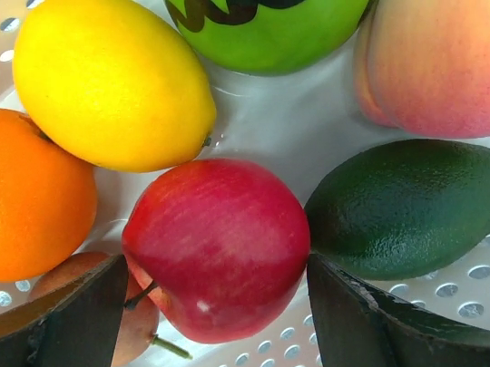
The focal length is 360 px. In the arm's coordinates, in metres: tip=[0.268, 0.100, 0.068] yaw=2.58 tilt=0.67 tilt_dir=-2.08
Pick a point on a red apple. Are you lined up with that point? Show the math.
Red apple: pixel (216, 231)
Going straight down, the gripper lands at: (214, 262)
Gap right in the image ≈ 0.002 m
Gap up in the image ≈ 0.019 m
Image right, in the arm's axes = (cos(yaw), sin(yaw)) = (cos(2.58), sin(2.58)) = (-0.846, 0.533)
Image up, in the arm's axes = (-sin(yaw), cos(yaw)) = (-0.533, -0.846)
Move = gap right * image right + gap up * image up = 0.002 * (-0.846, 0.533) + 0.019 * (-0.533, -0.846) = (-0.012, -0.015) m
Goal = tip + move = (0.268, 0.100) + (-0.012, -0.015) = (0.256, 0.085) m
Length of the move = sqrt((-0.012)^2 + (-0.015)^2) = 0.019 m
Lined up (within 0.02 m)? 0.019 < 0.02, so yes
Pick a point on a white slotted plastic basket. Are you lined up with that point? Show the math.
White slotted plastic basket: pixel (298, 124)
Going straight down, the gripper lands at: (214, 262)
Gap right in the image ≈ 0.042 m
Gap up in the image ≈ 0.059 m
Image right, in the arm's axes = (cos(yaw), sin(yaw)) = (cos(2.58), sin(2.58)) = (-0.846, 0.533)
Image up, in the arm's axes = (-sin(yaw), cos(yaw)) = (-0.533, -0.846)
Move = gap right * image right + gap up * image up = 0.042 * (-0.846, 0.533) + 0.059 * (-0.533, -0.846) = (-0.067, -0.028) m
Goal = tip + move = (0.268, 0.100) + (-0.067, -0.028) = (0.201, 0.072) m
Length of the move = sqrt((-0.067)^2 + (-0.028)^2) = 0.073 m
Lined up (within 0.02 m)? 0.073 >= 0.02, so no
